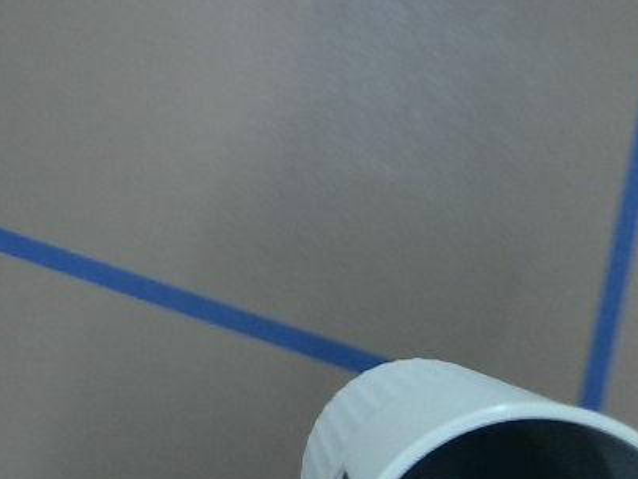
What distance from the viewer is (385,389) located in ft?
0.699

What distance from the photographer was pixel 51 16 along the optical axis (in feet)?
1.114

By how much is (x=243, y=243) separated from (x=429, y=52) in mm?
128

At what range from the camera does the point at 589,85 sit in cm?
35.0

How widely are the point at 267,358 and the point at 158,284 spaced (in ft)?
0.189

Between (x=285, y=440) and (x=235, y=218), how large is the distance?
0.322ft

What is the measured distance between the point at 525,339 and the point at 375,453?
16.8cm

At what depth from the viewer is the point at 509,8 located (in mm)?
355

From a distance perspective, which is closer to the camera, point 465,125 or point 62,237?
point 62,237

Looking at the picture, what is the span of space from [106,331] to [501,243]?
0.590ft

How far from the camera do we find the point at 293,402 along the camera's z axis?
12.44 inches

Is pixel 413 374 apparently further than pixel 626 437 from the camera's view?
Yes

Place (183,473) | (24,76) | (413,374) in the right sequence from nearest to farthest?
(413,374)
(183,473)
(24,76)

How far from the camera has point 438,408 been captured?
18.3 centimetres

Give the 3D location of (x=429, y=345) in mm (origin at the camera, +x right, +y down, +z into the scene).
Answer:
(48, 46, 324)

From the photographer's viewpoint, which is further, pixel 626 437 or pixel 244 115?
pixel 244 115

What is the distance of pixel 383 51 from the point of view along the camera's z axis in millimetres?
347

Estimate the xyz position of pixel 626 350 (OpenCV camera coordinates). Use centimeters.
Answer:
(13.3, 4.8, 33.0)

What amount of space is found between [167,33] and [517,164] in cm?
17.6

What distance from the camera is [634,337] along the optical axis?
1.086ft

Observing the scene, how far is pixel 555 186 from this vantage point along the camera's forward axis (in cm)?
34.1

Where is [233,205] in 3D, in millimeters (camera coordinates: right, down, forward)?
(-39, -15, 329)

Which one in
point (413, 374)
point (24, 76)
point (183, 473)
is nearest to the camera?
point (413, 374)
